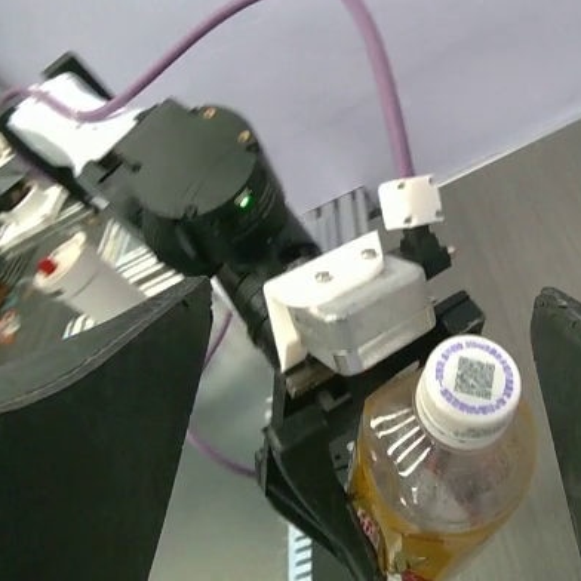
If each half of the frame held a separate inventory, which half's inventory, left or right, would be missing the white cap near [470, 380]? Return JSON.
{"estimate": "left"}
If the white cap near [470, 380] were pushed directly toward the centre of the photo, which way would it move in the image, right or left? Return JSON.
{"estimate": "left"}
Which side of the frame should the arm head for if it wants to avoid the bottle near [443, 454]: right or left? Return JSON.
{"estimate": "left"}
Imagine wiping the image blank with a sideways stroke beginning at the right border. Does the bottle near [443, 454] vanish ahead of the centre point? Return JSON.
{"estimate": "yes"}
